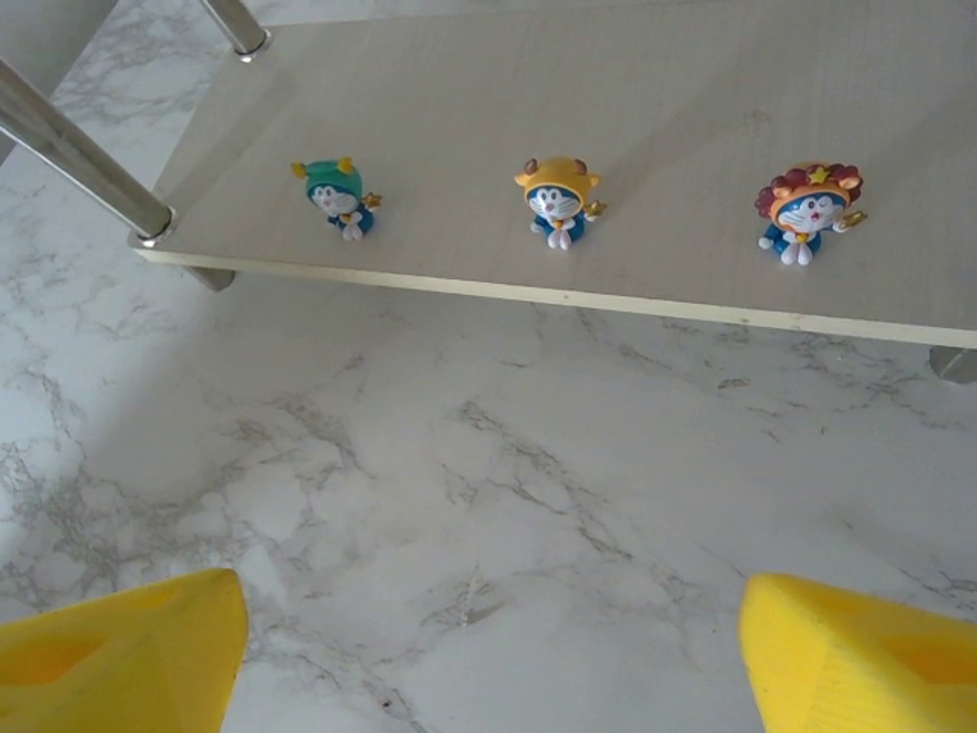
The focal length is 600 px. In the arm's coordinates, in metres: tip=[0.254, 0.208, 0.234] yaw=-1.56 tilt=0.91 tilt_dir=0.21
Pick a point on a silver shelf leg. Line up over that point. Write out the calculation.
Silver shelf leg: pixel (954, 365)
Where the gripper would land: (608, 647)
Gap right in the image ≈ 0.174 m
Gap up in the image ≈ 0.121 m
Image right, in the arm's axes = (cos(yaw), sin(yaw)) = (cos(-1.56), sin(-1.56)) = (0.011, -1.000)
Image up, in the arm's axes = (-sin(yaw), cos(yaw)) = (1.000, 0.011)
Move = gap right * image right + gap up * image up = 0.174 * (0.011, -1.000) + 0.121 * (1.000, 0.011) = (0.123, -0.173) m
Target = tip + move = (0.254, 0.208) + (0.123, -0.173) = (0.377, 0.035) m
Distance to move = sqrt(0.123^2 + (-0.173)^2) = 0.212 m
Lined up before the move (within 0.02 m)? 0.212 >= 0.02, so no
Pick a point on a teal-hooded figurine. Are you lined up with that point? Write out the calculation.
Teal-hooded figurine: pixel (333, 184)
Where the gripper would land: (608, 647)
Gap right in the image ≈ -0.112 m
Gap up in the image ≈ 0.212 m
Image right, in the arm's axes = (cos(yaw), sin(yaw)) = (cos(-1.56), sin(-1.56)) = (0.011, -1.000)
Image up, in the arm's axes = (-sin(yaw), cos(yaw)) = (1.000, 0.011)
Move = gap right * image right + gap up * image up = -0.112 * (0.011, -1.000) + 0.212 * (1.000, 0.011) = (0.211, 0.114) m
Target = tip + move = (0.254, 0.208) + (0.211, 0.114) = (0.465, 0.322) m
Distance to move = sqrt(0.211^2 + 0.114^2) = 0.240 m
Lined up (within 0.02 m)? 0.240 >= 0.02, so no
